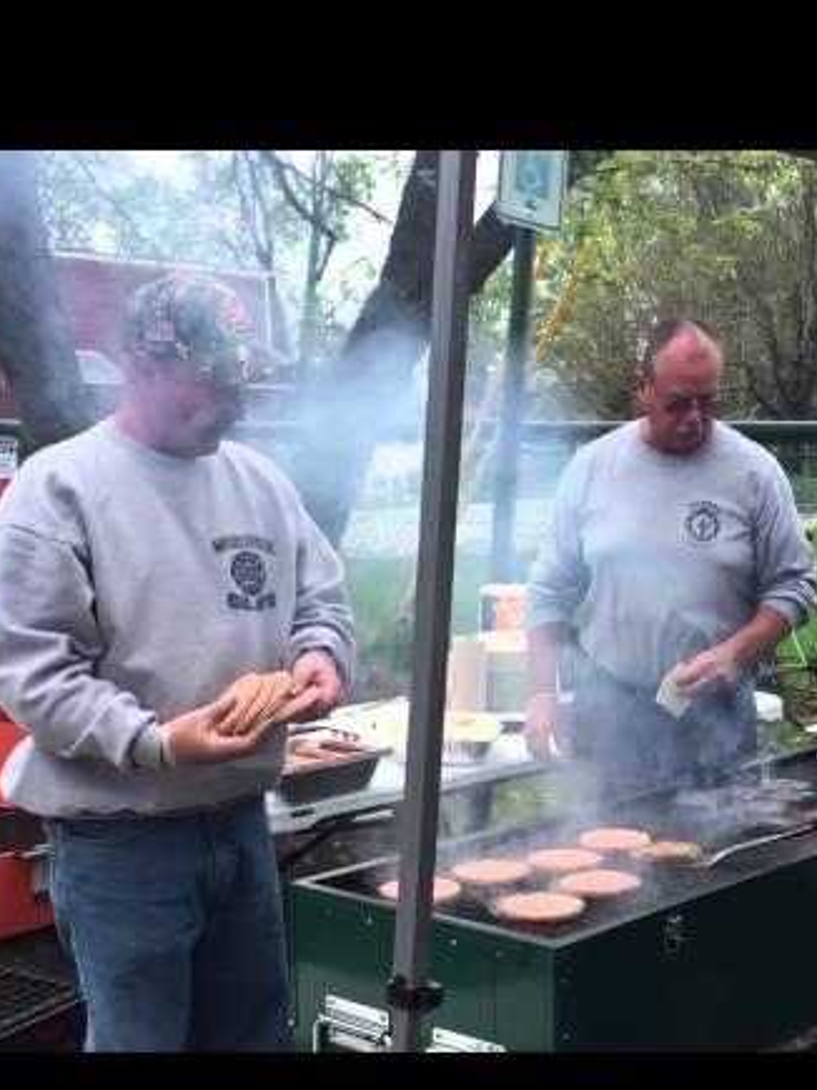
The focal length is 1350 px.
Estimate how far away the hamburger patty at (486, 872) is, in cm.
316.8
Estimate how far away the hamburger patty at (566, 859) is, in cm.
325.2
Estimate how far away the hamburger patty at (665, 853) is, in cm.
324.0
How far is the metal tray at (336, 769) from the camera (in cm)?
367.6
